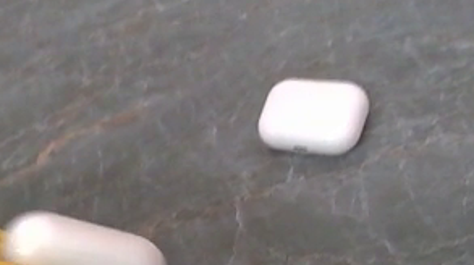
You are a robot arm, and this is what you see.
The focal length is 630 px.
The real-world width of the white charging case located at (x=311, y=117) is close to 59mm.
